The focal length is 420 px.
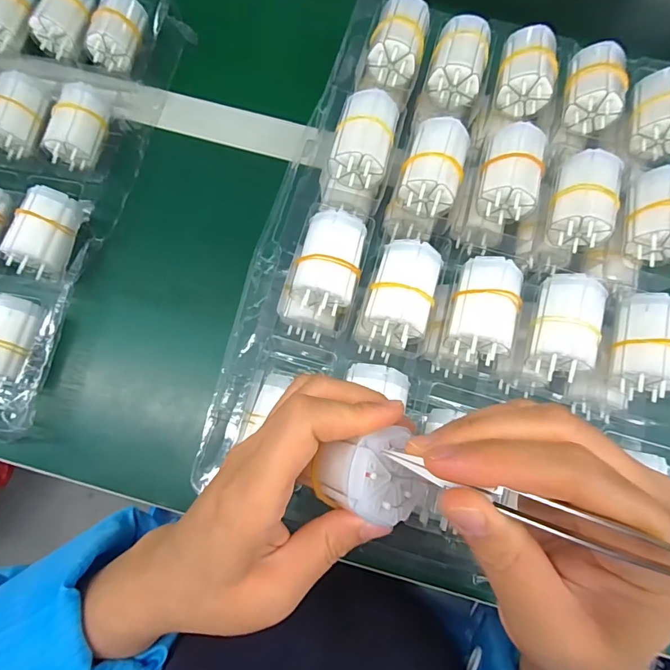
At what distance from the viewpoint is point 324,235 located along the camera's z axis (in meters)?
0.268

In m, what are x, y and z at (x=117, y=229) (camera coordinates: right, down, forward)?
(-0.177, -0.085, 0.331)

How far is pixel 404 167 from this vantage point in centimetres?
29.5

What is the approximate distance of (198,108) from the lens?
376mm

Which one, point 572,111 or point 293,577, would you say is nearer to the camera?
point 293,577

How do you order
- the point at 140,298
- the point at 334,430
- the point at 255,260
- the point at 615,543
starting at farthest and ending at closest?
the point at 140,298, the point at 255,260, the point at 334,430, the point at 615,543

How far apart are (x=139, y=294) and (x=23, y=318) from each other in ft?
0.258

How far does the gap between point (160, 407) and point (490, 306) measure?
0.237m

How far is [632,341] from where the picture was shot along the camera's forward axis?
26.5 cm

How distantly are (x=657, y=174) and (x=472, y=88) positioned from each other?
0.140 m

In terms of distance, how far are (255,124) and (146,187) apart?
11.3 centimetres

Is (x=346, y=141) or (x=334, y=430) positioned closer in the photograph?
(x=334, y=430)

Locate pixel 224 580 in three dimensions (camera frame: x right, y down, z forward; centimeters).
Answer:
(-4.3, 9.3, 15.4)

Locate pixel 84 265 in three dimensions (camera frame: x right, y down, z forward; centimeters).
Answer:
(-19.3, -5.3, 31.3)

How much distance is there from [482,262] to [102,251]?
0.282m

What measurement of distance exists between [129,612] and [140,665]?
0.130ft

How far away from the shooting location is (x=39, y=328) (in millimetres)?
282

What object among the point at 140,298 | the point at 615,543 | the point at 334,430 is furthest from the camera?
the point at 140,298

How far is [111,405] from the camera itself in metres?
0.295

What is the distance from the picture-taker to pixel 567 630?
0.133m

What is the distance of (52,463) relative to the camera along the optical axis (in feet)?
0.916

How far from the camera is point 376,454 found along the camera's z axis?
0.159 metres

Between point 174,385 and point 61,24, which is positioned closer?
point 174,385
